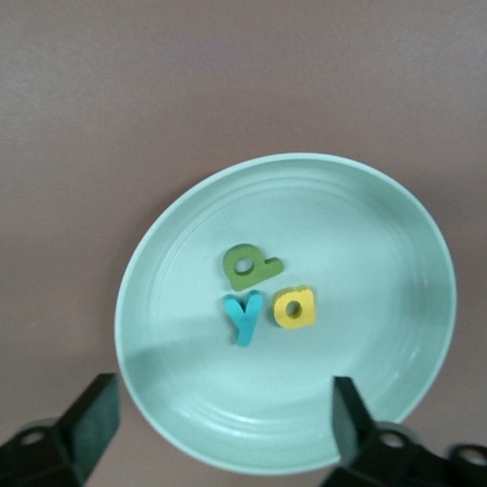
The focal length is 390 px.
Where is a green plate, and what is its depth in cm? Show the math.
Location: (351, 235)
Opposite edges: (137, 404), (431, 218)
Span in pixels = sqrt((431 - 137)**2 + (404 - 218)**2) = 348 px
Physical span ~ 19.6 cm
Distance = focal length * physical span / span in pixels = 390 * 19.6 / 348 = 22.0 cm
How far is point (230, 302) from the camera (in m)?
0.233
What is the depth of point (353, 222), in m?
0.234
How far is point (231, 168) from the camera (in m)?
0.203
